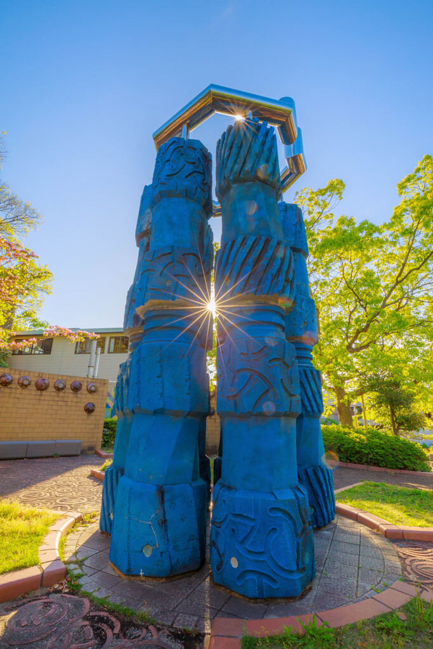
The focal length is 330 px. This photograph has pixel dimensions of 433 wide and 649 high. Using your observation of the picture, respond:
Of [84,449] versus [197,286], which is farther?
[84,449]

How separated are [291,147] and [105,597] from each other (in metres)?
3.87

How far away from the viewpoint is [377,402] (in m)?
12.6

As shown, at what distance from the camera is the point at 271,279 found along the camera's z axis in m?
2.28

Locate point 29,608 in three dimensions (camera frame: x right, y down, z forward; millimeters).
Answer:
(-1005, 1524, 1761)

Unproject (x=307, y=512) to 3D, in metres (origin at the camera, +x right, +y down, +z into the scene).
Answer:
(0.57, 1.18, 2.06)

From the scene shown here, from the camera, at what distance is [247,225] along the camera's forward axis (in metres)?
2.50

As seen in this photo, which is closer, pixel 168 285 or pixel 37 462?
pixel 168 285

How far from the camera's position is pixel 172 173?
9.29 feet

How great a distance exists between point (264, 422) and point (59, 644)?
1.43m

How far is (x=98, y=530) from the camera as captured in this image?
298 cm

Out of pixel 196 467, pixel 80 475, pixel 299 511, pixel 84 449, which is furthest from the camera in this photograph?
pixel 84 449

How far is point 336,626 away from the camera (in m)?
1.51

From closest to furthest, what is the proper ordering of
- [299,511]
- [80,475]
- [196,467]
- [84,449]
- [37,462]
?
[299,511]
[196,467]
[80,475]
[37,462]
[84,449]

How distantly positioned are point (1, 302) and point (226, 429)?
847 cm

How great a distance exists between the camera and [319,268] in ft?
35.3

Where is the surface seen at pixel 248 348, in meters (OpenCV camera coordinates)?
(0.21, 0.16, 2.17)

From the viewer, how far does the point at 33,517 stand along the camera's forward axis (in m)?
3.09

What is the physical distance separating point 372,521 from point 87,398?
27.5 ft

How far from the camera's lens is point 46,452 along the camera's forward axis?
27.2 feet

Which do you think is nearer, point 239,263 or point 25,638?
point 25,638

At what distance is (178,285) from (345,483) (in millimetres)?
5528

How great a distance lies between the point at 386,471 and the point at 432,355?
4.06 m
